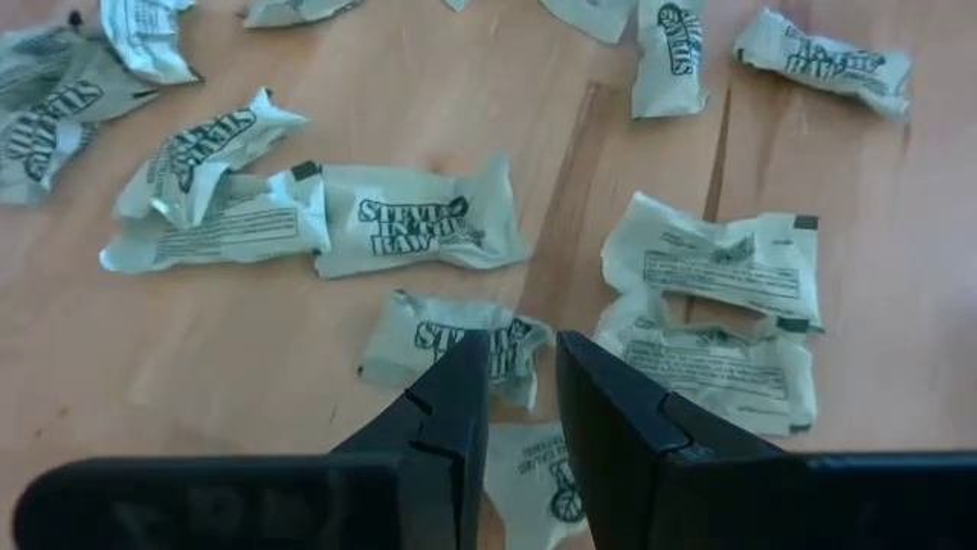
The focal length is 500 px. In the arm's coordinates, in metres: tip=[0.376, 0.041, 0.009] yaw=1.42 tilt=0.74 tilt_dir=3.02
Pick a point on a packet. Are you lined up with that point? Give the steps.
Packet: pixel (843, 69)
Spot straight below the gripper: (530, 365)
Error right in the picture ≈ 0.098 m
Error up in the picture ≈ 0.090 m
Picture right, in the arm's axes = (cos(yaw), sin(yaw)) = (cos(1.42), sin(1.42)) = (0.150, 0.989)
Picture up, in the arm's axes = (-sin(yaw), cos(yaw)) = (-0.989, 0.150)
Move = error right · picture right + error up · picture up = 0.098 · (0.150, 0.989) + 0.090 · (-0.989, 0.150) = (-0.074, 0.110) m
New position = tip + move = (0.376, 0.041) + (-0.074, 0.110) = (0.302, 0.151) m
Distance to move = √((-0.074)² + 0.110²) = 0.133 m
Lined up (within 0.02 m)? 0.133 ≥ 0.02, so no
